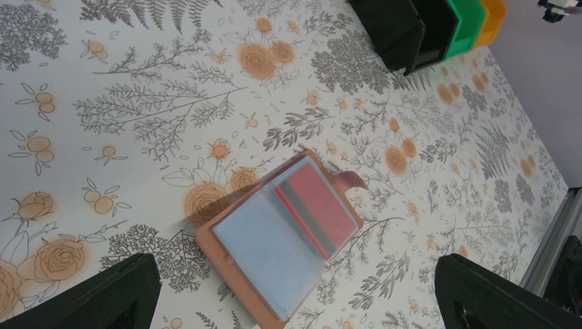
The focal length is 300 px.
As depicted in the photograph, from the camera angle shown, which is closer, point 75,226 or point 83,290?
point 83,290

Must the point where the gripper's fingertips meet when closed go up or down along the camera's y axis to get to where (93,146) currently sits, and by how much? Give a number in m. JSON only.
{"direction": "up", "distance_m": 0.048}

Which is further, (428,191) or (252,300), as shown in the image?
(428,191)

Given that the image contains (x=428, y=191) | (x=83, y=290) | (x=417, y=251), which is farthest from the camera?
(x=428, y=191)

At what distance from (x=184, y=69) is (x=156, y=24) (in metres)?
0.052

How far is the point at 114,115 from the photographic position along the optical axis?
0.790ft

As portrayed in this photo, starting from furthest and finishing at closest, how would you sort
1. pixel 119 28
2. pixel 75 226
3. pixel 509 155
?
pixel 509 155
pixel 119 28
pixel 75 226

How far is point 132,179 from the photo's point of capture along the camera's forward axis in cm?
23.3

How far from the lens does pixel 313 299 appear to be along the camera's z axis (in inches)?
10.98

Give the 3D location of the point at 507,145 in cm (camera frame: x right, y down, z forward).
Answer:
(42.8, -3.6, 58.5)

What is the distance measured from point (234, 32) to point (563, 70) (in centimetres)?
76.3

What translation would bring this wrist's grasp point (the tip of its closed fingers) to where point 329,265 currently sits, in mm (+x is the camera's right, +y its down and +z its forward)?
(35, 68, 203)

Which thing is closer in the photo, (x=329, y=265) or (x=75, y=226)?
(x=75, y=226)

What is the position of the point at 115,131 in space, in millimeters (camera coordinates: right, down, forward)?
(-142, -26, 237)

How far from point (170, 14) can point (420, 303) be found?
418 mm

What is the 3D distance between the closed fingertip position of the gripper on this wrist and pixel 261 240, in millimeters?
160

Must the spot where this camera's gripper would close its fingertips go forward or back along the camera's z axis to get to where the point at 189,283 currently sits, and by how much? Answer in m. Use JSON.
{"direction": "forward", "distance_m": 0.136}

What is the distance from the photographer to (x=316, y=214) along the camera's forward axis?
0.963ft

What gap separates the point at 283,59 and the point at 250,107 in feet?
0.278

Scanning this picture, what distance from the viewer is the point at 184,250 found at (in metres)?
0.236

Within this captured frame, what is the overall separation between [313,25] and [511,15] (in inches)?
23.64

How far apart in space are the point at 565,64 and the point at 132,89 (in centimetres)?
87.0

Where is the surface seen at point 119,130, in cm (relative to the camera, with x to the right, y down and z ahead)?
(-14.0, -2.7, 23.9)

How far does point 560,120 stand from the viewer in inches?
27.58

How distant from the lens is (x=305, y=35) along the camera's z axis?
1.267 ft

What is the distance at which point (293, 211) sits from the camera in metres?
0.282

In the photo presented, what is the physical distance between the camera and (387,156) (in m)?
0.393
